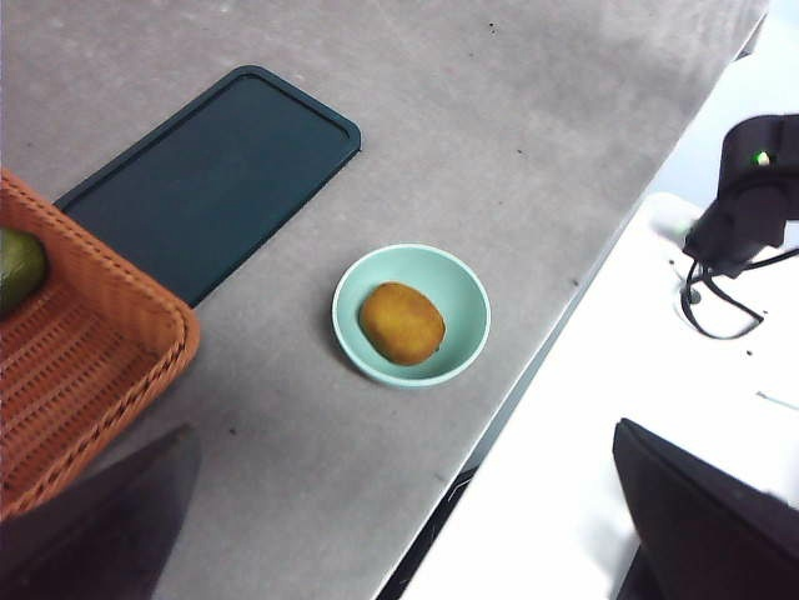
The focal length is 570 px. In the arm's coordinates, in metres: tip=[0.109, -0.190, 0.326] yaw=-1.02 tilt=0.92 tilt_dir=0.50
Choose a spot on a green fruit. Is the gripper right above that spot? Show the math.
Green fruit: at (23, 261)
Going straight down, the gripper lands at: (383, 587)
Offset right in the image ≈ -0.270 m
Offset up in the image ≈ 0.209 m
Image right, in the arm's axes = (cos(yaw), sin(yaw)) = (cos(-1.02), sin(-1.02)) = (0.523, -0.852)
Image up, in the arm's axes = (-sin(yaw), cos(yaw)) = (0.852, 0.523)
Move = offset right × image right + offset up × image up = -0.270 × (0.523, -0.852) + 0.209 × (0.852, 0.523) = (0.037, 0.339) m
Target = tip + move = (0.109, -0.190) + (0.037, 0.339) = (0.146, 0.149) m
Distance to move = √(0.037² + 0.339²) = 0.341 m
Lined up (within 0.02 m)? 0.341 ≥ 0.02, so no
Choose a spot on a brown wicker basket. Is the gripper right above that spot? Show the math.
Brown wicker basket: at (95, 344)
Going straight down, the gripper lands at: (383, 587)
Offset right in the image ≈ -0.223 m
Offset up in the image ≈ 0.165 m
Image right, in the arm's axes = (cos(yaw), sin(yaw)) = (cos(-1.02), sin(-1.02)) = (0.523, -0.852)
Image up, in the arm's axes = (-sin(yaw), cos(yaw)) = (0.852, 0.523)
Move = offset right × image right + offset up × image up = -0.223 × (0.523, -0.852) + 0.165 × (0.852, 0.523) = (0.024, 0.276) m
Target = tip + move = (0.109, -0.190) + (0.024, 0.276) = (0.133, 0.086) m
Distance to move = √(0.024² + 0.276²) = 0.277 m
Lined up (within 0.02 m)? 0.277 ≥ 0.02, so no
